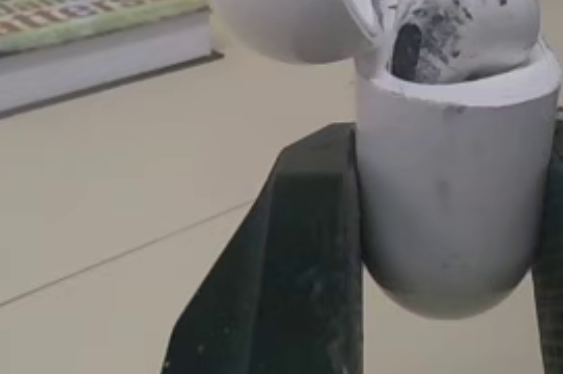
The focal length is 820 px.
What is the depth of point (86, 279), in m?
0.288
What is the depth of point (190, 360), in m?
0.063
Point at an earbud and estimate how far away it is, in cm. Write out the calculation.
Position in the image: (466, 17)
Opposite edges: (397, 10), (539, 10)
Apparent size = 539 - 397 = 142 px
Actual size: about 1.4 cm
Depth = focal length * actual size / apparent size = 820 * 1.4 / 142 = 8.1 cm
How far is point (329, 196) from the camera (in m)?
0.074
